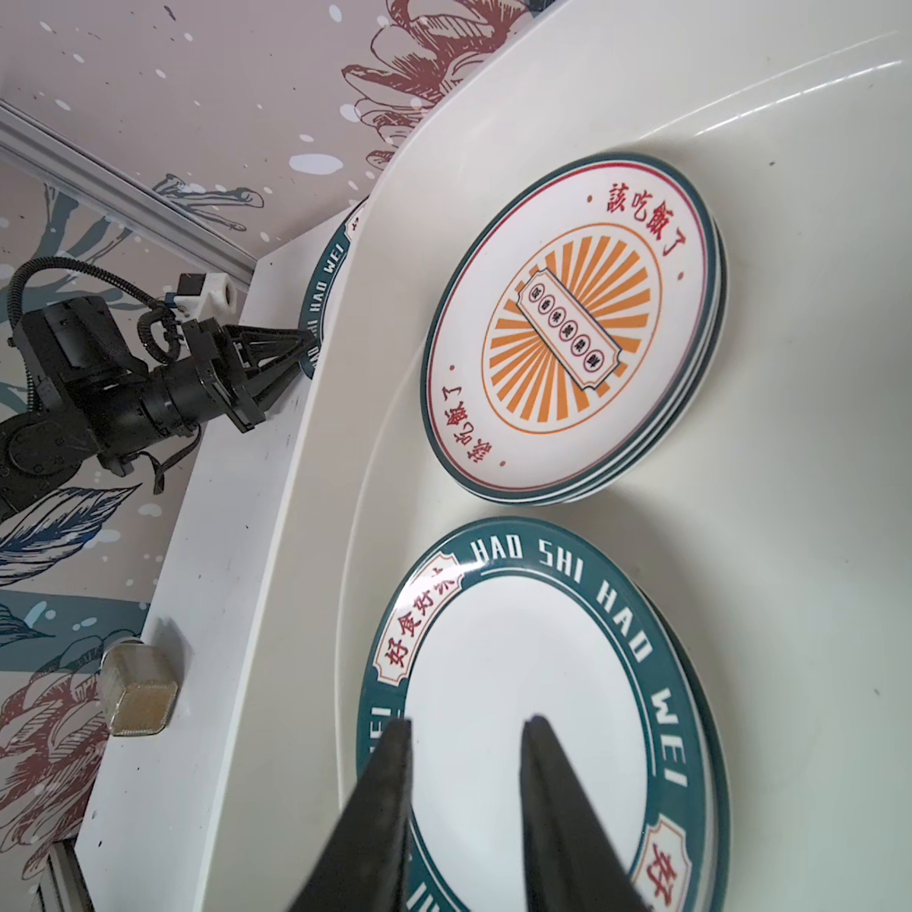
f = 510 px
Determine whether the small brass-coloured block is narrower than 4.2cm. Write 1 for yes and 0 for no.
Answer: 0
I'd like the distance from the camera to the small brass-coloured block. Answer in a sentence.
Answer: The depth is 48.6cm.
